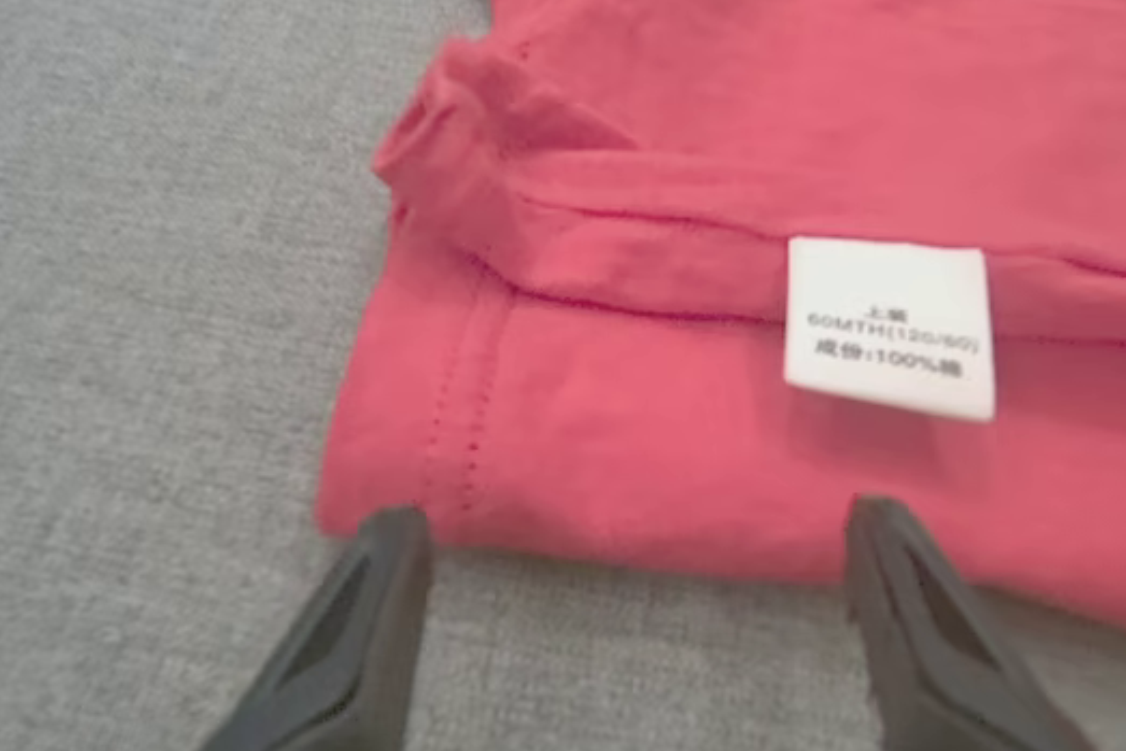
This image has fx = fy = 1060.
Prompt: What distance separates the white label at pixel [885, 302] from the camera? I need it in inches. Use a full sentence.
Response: Along the camera's viewing axis, the white label at pixel [885, 302] is 5.4 in out.

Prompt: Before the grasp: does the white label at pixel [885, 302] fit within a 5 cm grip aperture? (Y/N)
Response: Y

